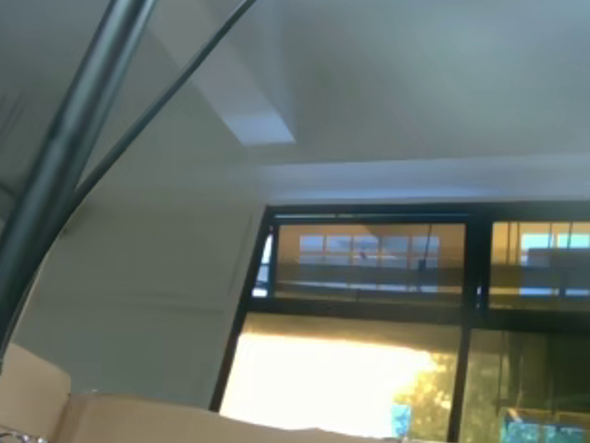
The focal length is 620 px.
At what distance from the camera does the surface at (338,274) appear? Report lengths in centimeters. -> 340.8 centimeters
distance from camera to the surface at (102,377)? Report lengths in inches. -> 138.3 inches
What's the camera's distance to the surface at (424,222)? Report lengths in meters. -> 3.332 meters
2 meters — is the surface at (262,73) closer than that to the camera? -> No
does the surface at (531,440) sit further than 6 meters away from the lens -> No
